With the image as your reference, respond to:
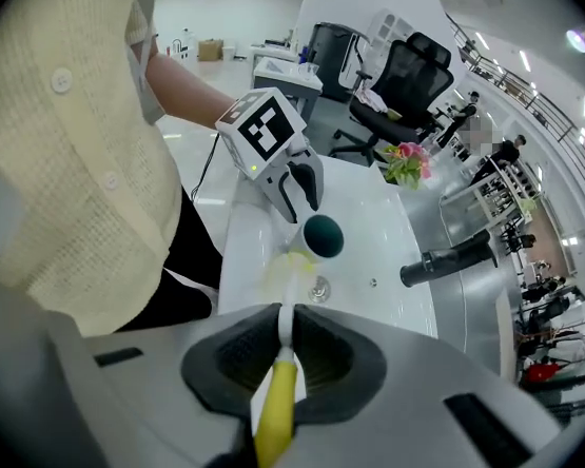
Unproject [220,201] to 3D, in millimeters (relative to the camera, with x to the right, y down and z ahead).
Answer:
(-505, -225, 1048)

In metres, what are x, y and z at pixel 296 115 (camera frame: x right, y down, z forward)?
(0.005, -0.134, 0.153)

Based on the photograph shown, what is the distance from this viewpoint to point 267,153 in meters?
0.165

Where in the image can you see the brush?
[276, 412]

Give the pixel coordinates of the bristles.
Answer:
[289,264]

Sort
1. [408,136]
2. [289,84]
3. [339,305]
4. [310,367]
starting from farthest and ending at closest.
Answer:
[408,136]
[289,84]
[339,305]
[310,367]

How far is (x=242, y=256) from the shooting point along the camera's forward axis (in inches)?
9.06

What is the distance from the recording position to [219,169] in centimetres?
115.5

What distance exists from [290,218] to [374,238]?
0.631 feet

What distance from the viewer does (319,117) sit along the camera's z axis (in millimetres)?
1567

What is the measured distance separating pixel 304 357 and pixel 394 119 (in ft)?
4.668

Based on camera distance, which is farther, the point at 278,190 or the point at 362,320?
the point at 278,190

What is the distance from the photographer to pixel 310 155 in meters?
0.226

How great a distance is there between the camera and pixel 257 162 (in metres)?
0.167

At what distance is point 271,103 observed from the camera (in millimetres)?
130

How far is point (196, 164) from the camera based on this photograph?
44.62 inches

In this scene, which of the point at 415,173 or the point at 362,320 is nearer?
the point at 362,320

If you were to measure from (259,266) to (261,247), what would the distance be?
0.100 feet

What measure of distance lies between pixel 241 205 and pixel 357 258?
0.245m
